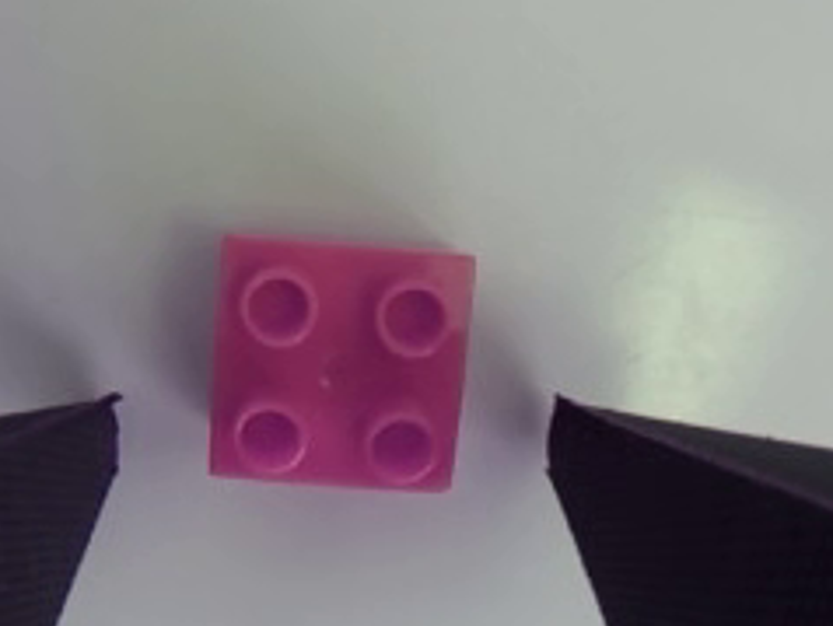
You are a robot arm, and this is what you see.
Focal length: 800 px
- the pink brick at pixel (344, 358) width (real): 3 centimetres
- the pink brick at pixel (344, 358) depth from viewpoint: 10 centimetres
